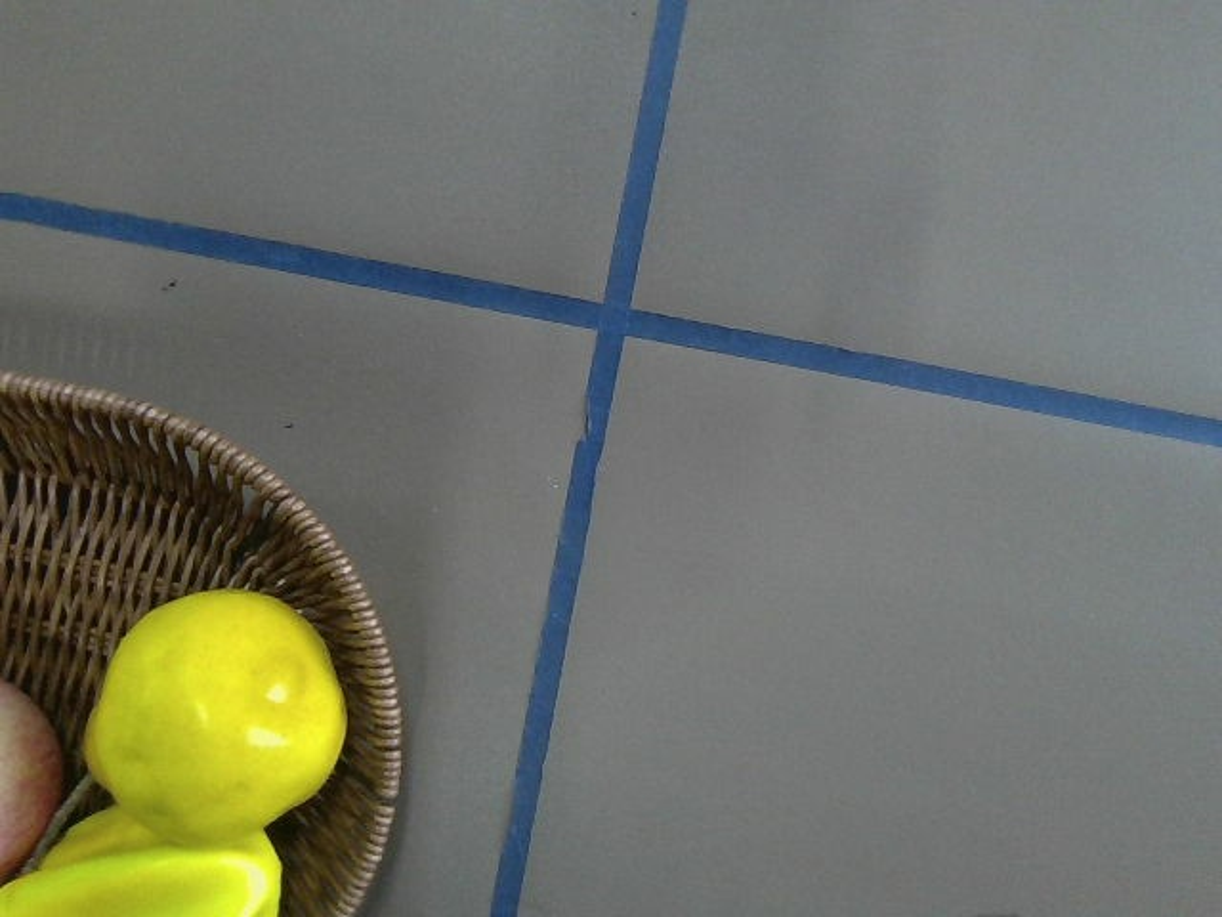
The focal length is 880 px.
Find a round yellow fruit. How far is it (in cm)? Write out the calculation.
Pixel: (218, 721)
Opposite edges: (131, 631), (301, 801)
Size in the image = sqrt((301 - 131)^2 + (801 - 631)^2) = 240 px
True size ≈ 7.3 cm
Depth = focal length * true size / size in the image = 880 * 7.3 / 240 = 26.8 cm
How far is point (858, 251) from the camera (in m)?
0.324
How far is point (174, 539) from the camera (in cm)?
31.4
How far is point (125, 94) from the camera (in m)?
0.310
